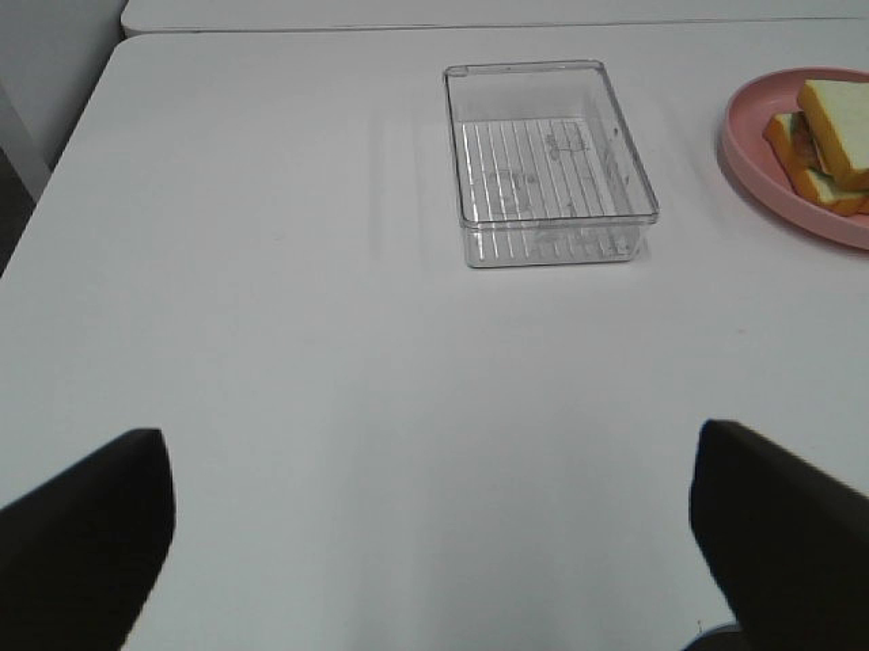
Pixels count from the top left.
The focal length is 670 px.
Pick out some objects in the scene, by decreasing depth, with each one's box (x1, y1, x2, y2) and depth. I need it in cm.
1. pink plate: [721, 68, 869, 250]; 54.9 cm
2. clear plastic basket: [444, 61, 659, 267]; 54.3 cm

